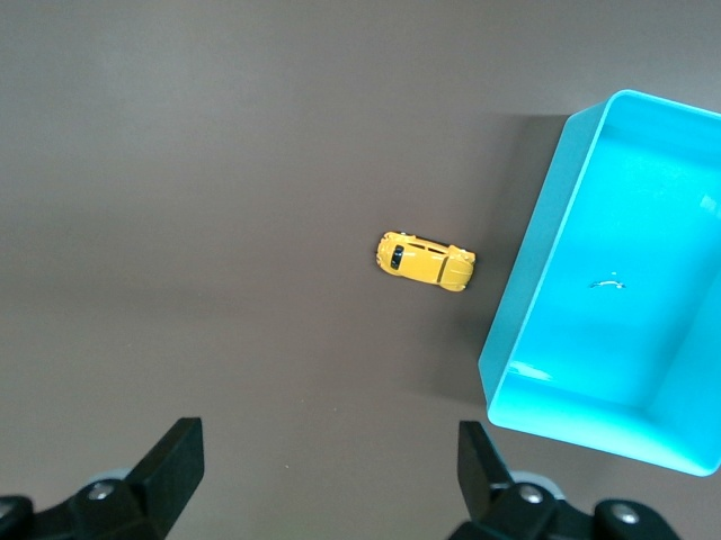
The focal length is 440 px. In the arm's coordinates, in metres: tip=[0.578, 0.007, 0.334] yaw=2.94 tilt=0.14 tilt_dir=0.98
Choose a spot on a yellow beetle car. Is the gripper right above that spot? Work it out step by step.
Yellow beetle car: pixel (407, 255)
Where the gripper would land: (365, 252)
Offset right in the image ≈ 0.044 m
Offset up in the image ≈ 0.003 m
Image right, in the arm's axes = (cos(yaw), sin(yaw)) = (cos(2.94), sin(2.94)) = (-0.980, 0.200)
Image up, in the arm's axes = (-sin(yaw), cos(yaw)) = (-0.200, -0.980)
Move = offset right × image right + offset up × image up = 0.044 × (-0.980, 0.200) + 0.003 × (-0.200, -0.980) = (-0.044, 0.006) m
Goal = tip + move = (0.578, 0.007) + (-0.044, 0.006) = (0.534, 0.013) m
Distance to move = √((-0.044)² + 0.006²) = 0.044 m
Lined up (within 0.02 m)? 0.044 ≥ 0.02, so no
